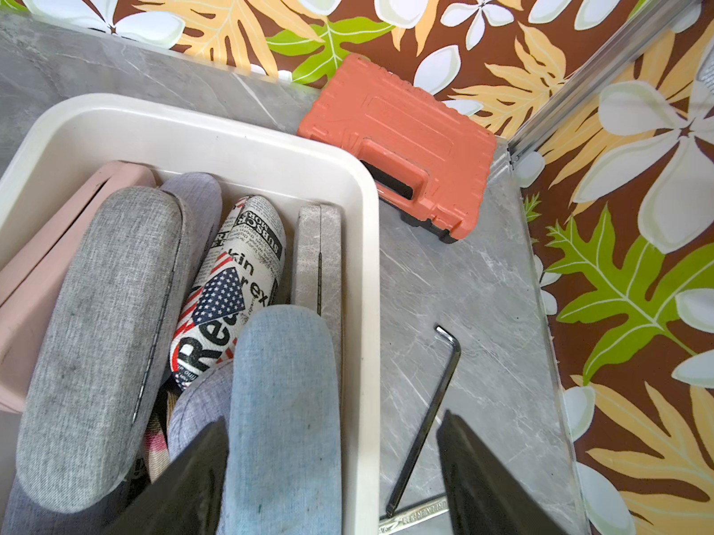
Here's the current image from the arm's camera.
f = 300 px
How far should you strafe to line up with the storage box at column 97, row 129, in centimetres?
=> left: 16.0
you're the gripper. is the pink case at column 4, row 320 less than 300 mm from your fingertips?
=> Yep.
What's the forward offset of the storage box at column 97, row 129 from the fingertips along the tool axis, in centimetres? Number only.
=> 16.1
